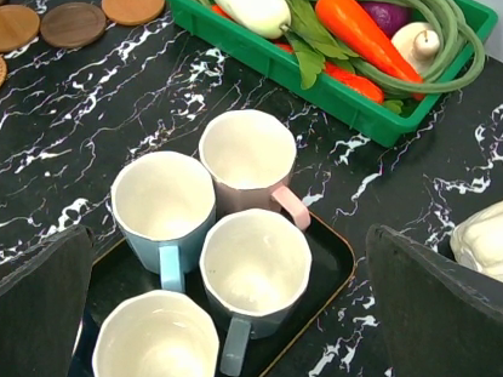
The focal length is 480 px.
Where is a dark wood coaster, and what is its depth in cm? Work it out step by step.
Position in the image: (74, 24)
Edges: (41, 25), (104, 25)
Apparent size = 104 − 41 = 63 px
Physical size ≈ 8.6 cm
Distance = focal length × physical size ÷ apparent size = 480 × 8.6 ÷ 63 = 65.5 cm
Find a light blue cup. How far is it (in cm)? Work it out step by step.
Position in the image: (163, 194)
Edges: (111, 197), (205, 233)
Apparent size = √((205 − 111)² + (233 − 197)²) = 101 px
Physical size ≈ 8.0 cm
Distance = focal length × physical size ÷ apparent size = 480 × 8.0 ÷ 101 = 38.0 cm
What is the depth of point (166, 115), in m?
0.57
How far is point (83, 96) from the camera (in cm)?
58.6
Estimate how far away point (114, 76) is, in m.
0.60
